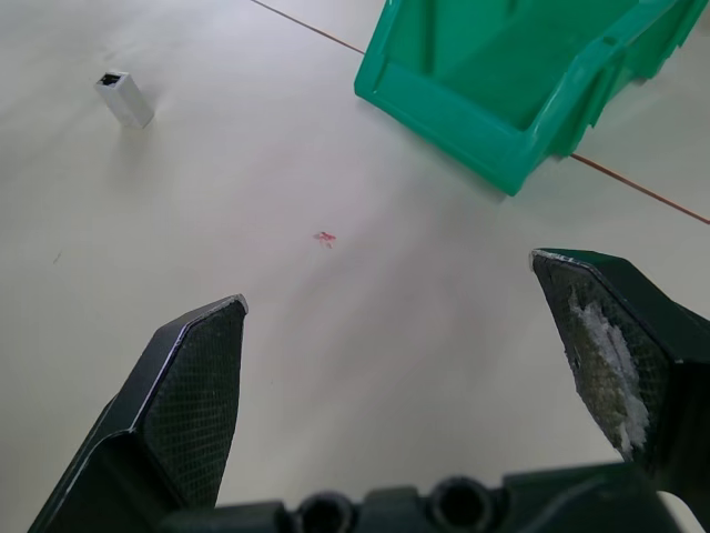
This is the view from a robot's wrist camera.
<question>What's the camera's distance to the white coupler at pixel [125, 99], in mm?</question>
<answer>294 mm.</answer>
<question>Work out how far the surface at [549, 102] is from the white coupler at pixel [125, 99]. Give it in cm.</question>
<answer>26.4 cm.</answer>
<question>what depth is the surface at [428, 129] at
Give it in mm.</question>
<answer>235 mm.</answer>
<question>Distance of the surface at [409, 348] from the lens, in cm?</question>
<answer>19.9 cm.</answer>
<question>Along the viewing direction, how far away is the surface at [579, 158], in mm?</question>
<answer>239 mm.</answer>
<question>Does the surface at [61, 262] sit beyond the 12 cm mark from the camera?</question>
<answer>Yep.</answer>
